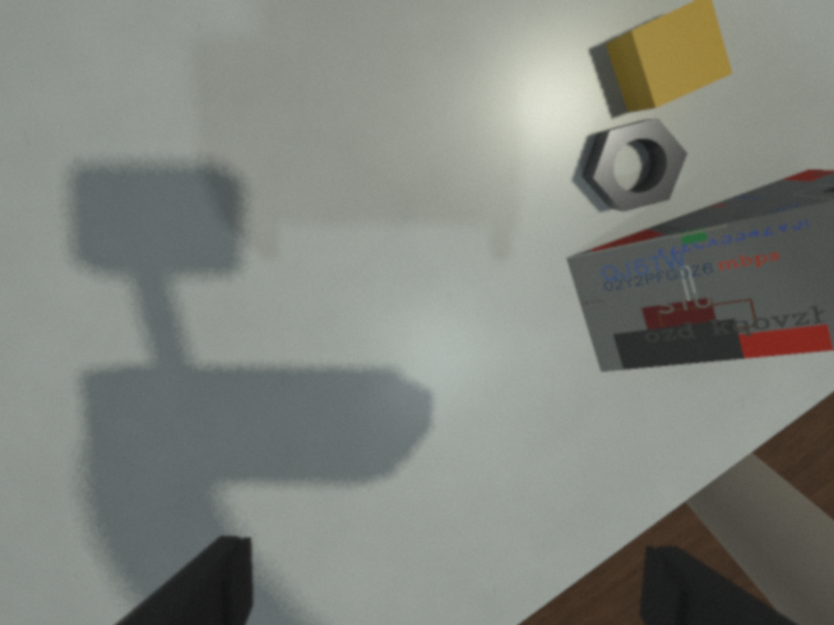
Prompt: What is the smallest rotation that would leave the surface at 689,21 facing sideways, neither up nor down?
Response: 90°

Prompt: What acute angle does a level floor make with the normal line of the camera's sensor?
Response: 76°

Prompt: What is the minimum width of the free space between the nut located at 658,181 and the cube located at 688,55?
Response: 4mm

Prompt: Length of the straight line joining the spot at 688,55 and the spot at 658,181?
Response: 46mm

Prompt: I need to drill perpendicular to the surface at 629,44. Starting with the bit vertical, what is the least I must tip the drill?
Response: 89°

